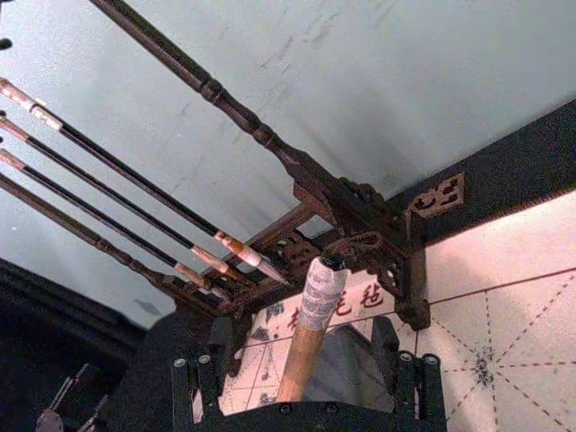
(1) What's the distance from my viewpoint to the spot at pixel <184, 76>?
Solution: 20.5 cm
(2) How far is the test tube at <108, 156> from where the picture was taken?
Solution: no test tube visible
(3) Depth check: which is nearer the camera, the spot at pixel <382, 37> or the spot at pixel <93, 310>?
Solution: the spot at pixel <382, 37>
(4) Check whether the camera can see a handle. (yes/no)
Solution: yes
